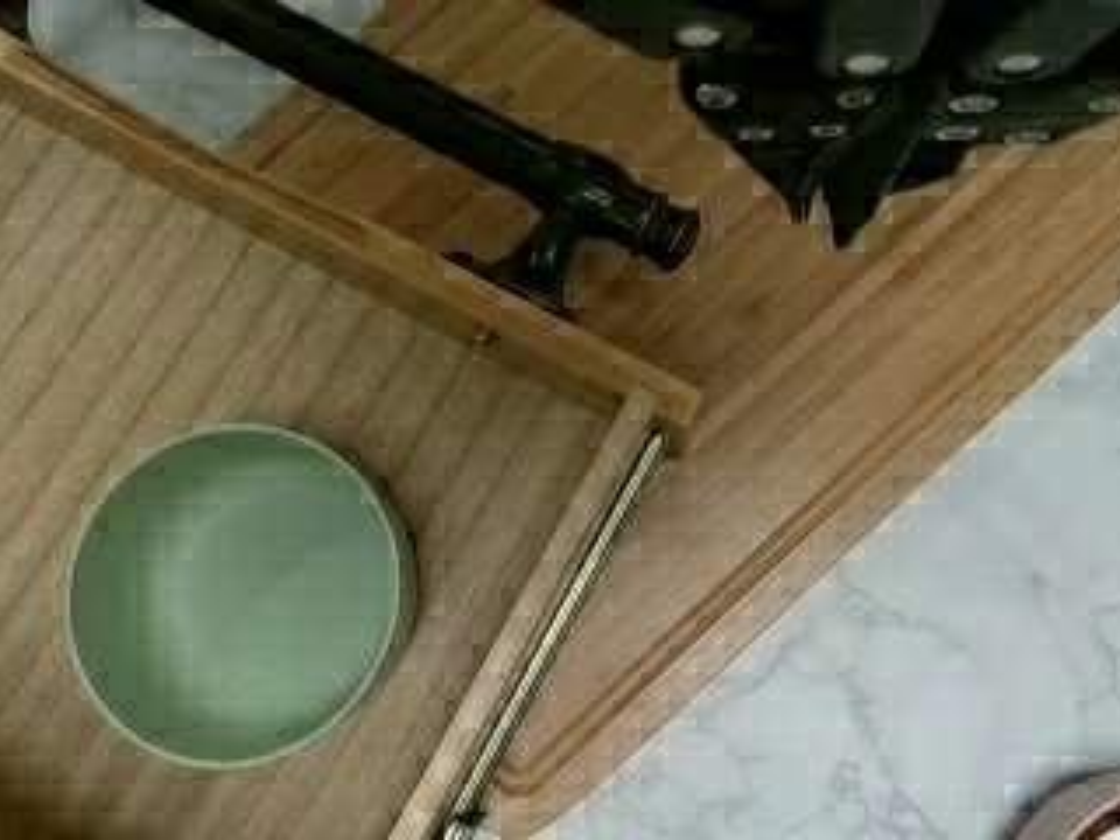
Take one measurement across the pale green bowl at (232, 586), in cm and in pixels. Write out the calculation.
True size: about 11.5 cm
Opposite edges: (119, 479), (349, 709)
Size in the image = sqrt((349 - 119)^2 + (709 - 479)^2) = 325 px
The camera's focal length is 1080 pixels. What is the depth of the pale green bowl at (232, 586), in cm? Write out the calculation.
Depth = focal length * true size / size in the image = 1080 * 11.5 / 325 = 38.2 cm
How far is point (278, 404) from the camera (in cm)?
41.8
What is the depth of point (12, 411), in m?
0.422
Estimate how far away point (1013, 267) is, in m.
0.435
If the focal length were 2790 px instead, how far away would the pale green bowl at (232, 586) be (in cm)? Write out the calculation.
Depth = focal length * true size / size in the image = 2790 * 11.5 / 325 = 98.7 cm
